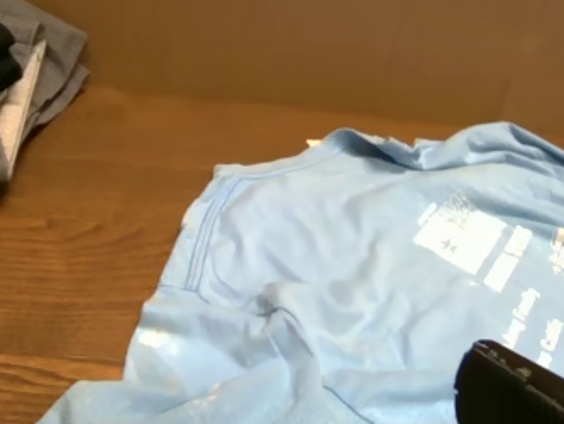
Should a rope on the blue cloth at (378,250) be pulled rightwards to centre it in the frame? no
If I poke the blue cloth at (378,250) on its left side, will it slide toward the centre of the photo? no
